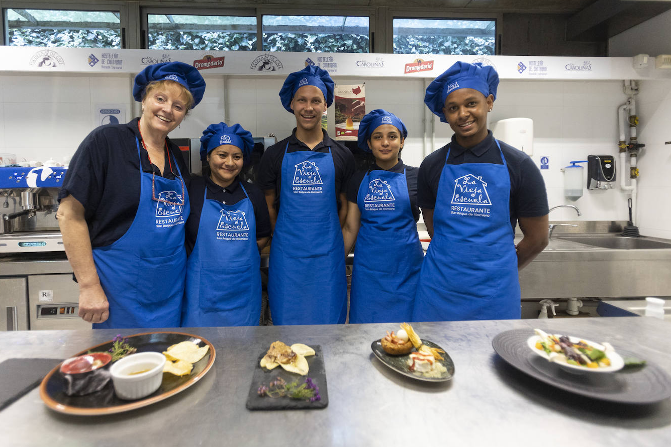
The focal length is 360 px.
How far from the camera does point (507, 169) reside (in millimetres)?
1568

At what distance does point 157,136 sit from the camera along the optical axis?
1632mm

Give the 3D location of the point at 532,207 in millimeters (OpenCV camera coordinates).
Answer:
(870, -72, 1587)

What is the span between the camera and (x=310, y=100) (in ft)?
6.74

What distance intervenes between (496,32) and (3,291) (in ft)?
15.9

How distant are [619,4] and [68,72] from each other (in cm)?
478

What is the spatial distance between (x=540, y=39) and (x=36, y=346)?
4711mm

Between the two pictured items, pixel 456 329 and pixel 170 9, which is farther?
pixel 170 9

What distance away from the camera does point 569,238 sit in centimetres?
346

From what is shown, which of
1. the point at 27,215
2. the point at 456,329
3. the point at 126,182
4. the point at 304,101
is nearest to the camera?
the point at 456,329

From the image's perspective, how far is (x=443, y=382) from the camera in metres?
0.83

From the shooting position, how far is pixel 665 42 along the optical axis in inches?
126

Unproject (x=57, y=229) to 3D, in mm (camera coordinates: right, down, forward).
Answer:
(-2085, 47, 2716)

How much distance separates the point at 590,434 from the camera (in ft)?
2.15

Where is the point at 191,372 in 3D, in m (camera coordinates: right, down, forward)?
(-0.33, 0.35, 0.84)

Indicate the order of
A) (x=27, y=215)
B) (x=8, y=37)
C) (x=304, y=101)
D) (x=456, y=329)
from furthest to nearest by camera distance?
(x=8, y=37) > (x=27, y=215) > (x=304, y=101) > (x=456, y=329)

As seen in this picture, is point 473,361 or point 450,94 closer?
point 473,361

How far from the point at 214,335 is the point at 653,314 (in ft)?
4.76

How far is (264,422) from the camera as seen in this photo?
2.27ft

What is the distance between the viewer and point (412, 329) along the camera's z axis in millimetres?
1039

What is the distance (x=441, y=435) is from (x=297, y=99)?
1.86 meters

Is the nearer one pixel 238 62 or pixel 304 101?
pixel 304 101

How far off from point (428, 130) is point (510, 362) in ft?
9.72
